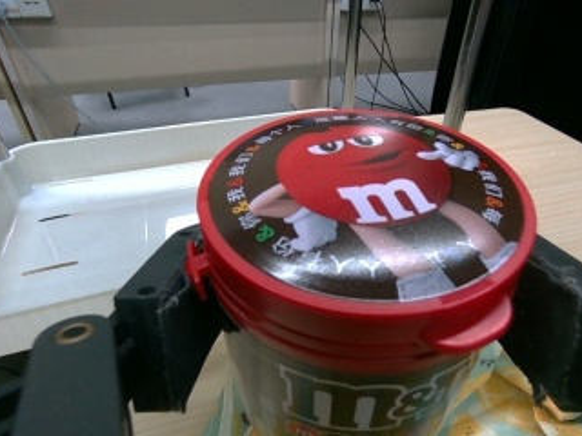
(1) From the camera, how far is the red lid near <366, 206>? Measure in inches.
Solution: 2.8
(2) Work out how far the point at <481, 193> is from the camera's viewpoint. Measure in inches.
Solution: 2.9
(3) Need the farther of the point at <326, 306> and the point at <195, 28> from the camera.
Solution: point at <195, 28>
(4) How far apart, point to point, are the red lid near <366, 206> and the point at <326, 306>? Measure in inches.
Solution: 0.9
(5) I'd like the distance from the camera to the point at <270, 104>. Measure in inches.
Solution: 94.9
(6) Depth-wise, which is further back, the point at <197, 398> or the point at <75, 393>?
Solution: point at <197, 398>
